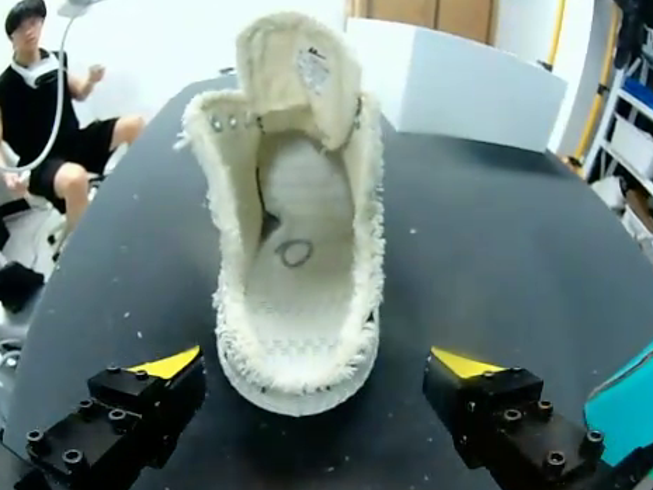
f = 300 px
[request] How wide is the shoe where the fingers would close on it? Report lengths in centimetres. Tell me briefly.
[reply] For the shoe, the width is 7.1 cm.
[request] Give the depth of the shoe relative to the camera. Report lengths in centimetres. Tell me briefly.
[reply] The shoe lies at roughly 18.8 cm from the camera.
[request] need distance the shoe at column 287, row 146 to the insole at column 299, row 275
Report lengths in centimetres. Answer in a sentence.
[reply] The distance from the shoe at column 287, row 146 to the insole at column 299, row 275 is 8.6 cm.
